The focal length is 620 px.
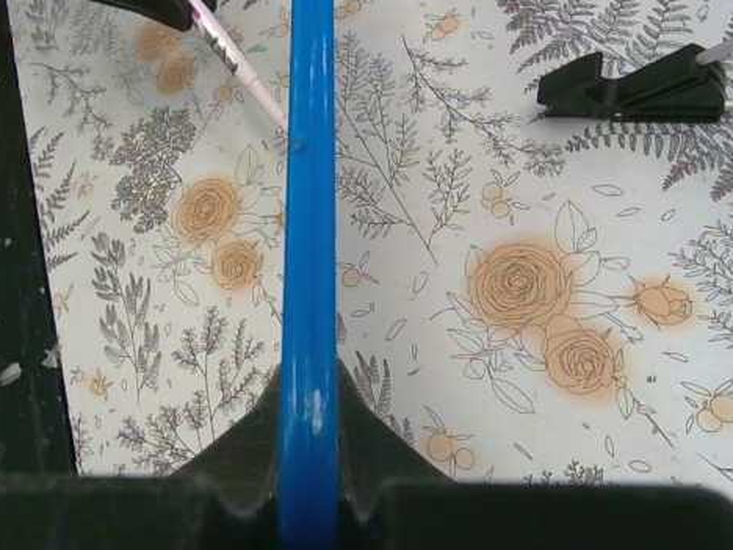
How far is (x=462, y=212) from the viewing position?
0.29 metres

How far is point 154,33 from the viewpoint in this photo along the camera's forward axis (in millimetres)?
403

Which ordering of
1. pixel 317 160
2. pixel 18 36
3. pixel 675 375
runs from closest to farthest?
pixel 317 160
pixel 675 375
pixel 18 36

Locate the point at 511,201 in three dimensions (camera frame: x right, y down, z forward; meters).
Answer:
(0.066, -0.033, 0.288)

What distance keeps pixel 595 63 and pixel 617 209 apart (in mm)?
61

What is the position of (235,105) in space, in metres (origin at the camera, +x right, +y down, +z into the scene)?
(-0.077, -0.099, 0.357)

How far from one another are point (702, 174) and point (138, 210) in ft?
0.93

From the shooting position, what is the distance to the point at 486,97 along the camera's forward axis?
31.1 centimetres

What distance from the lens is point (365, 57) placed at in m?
0.34

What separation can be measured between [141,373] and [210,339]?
0.04 m

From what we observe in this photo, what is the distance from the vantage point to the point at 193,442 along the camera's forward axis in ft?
0.94

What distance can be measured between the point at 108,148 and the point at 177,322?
13.6 centimetres

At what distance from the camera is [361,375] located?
27.6cm

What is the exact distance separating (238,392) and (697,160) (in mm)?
228

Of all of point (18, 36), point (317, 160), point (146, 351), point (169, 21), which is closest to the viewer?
point (317, 160)

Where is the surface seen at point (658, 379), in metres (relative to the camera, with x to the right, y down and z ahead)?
(0.112, 0.041, 0.243)

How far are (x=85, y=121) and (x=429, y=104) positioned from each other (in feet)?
0.75

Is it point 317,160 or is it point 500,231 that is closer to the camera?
point 317,160

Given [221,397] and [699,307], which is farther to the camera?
[221,397]

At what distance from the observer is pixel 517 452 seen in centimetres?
24.7

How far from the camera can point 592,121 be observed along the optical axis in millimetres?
291

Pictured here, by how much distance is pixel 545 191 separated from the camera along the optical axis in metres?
0.28
